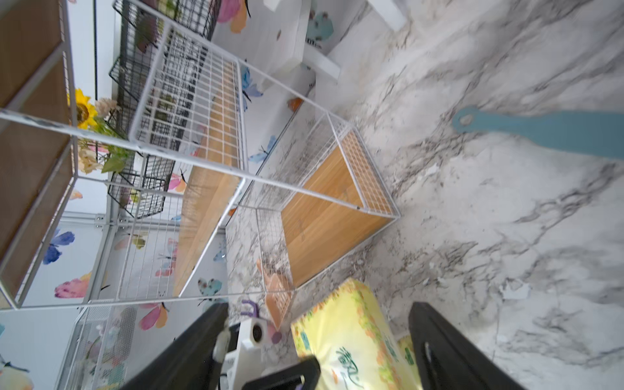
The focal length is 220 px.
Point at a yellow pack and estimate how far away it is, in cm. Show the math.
Pixel: (341, 332)
Edge pixels: (320, 368), (390, 331)
Span in the image = sqrt((390 - 320)**2 + (368 - 331)**2) = 79 px
Actual span ~ 7.0 cm
Distance from the camera = focal length * actual span / span in the image = 220 * 7.0 / 79 = 19.5 cm
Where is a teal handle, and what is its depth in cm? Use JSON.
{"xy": [557, 132], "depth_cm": 21.7}
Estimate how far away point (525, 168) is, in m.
0.233
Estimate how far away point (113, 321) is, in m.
0.546
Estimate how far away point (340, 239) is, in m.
0.403
